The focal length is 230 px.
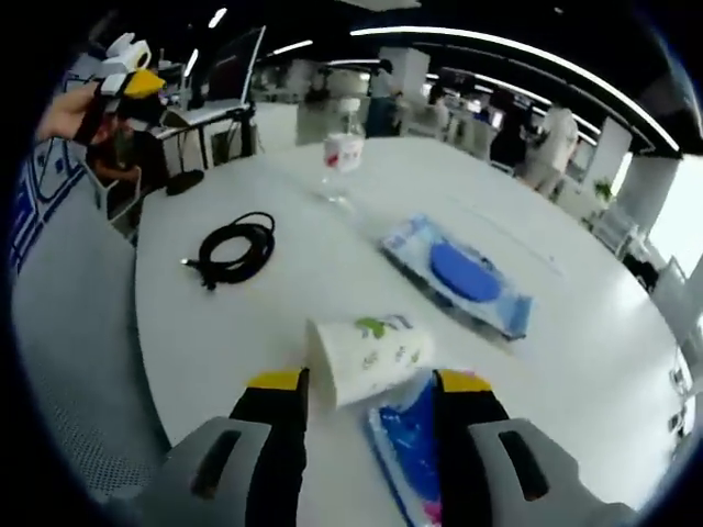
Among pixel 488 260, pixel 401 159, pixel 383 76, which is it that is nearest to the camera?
pixel 488 260

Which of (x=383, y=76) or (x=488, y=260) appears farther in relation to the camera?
(x=383, y=76)

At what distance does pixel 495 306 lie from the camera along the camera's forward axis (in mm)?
251

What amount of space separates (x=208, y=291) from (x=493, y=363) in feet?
1.055

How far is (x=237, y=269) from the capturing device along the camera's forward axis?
0.768ft

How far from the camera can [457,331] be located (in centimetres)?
23.2

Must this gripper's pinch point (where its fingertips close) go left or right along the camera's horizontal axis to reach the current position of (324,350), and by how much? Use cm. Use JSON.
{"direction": "left", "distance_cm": 3.5}

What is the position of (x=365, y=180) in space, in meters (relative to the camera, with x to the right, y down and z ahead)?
(-0.001, -0.186, 0.471)

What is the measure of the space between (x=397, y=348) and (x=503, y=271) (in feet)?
0.870

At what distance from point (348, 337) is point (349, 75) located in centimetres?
594.3

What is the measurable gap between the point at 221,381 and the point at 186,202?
37.0cm

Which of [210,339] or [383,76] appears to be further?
[383,76]

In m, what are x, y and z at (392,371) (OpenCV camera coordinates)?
(0.017, 0.067, 0.139)

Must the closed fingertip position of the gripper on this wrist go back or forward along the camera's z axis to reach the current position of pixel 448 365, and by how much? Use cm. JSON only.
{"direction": "forward", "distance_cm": 7.3}

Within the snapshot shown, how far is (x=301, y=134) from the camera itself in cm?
359.4

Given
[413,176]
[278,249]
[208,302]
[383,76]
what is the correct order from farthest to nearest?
[383,76], [413,176], [278,249], [208,302]

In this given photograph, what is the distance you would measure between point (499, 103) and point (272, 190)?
3.338 meters

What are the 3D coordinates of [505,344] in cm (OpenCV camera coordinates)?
(16.2, 8.8, 22.4)

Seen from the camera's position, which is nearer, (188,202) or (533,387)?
(533,387)

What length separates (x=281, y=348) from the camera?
7.52 inches

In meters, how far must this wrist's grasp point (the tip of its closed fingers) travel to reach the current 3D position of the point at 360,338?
0.022

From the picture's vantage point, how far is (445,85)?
2.513m

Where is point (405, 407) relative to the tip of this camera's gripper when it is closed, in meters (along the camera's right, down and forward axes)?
(0.019, 0.050, 0.023)

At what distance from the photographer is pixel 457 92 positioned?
2496 mm

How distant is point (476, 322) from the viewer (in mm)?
242

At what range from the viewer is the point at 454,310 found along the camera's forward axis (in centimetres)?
25.1

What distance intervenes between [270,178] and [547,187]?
2780 millimetres
